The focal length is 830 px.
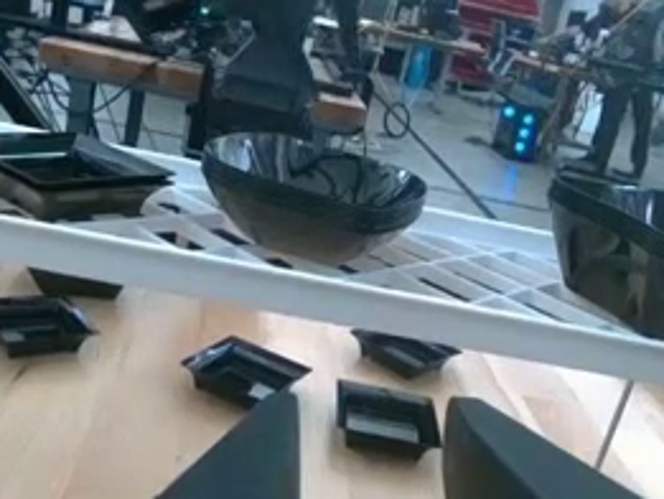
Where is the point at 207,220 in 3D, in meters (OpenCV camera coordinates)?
(-0.047, -0.011, 0.312)

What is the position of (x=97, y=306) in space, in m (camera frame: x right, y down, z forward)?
(-0.164, 0.040, 0.569)

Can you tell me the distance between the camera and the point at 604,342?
0.898 feet

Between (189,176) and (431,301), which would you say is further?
(189,176)

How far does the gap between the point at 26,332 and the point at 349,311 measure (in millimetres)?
292

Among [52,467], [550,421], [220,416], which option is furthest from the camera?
[550,421]

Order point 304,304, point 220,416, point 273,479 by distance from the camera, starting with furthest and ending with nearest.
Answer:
1. point 220,416
2. point 304,304
3. point 273,479

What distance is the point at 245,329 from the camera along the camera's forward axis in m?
0.59

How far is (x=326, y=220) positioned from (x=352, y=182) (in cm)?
3.8

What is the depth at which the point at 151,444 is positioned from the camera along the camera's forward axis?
0.42 m

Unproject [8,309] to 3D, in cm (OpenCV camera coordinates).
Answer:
(-20.3, 3.8, 50.8)

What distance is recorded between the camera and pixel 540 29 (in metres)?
4.25

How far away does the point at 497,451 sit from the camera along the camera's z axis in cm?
8.6

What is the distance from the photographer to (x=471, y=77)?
14.079ft

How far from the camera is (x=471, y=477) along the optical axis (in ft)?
0.30

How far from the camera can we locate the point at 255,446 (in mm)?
86

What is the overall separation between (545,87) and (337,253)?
13.747 feet

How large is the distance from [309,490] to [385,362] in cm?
18.1

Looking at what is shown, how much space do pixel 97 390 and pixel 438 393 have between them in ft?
0.76

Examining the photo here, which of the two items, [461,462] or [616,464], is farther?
[616,464]

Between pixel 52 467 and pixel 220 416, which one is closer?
pixel 52 467

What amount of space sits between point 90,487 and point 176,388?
0.12 metres

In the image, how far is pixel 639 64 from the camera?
13.940ft
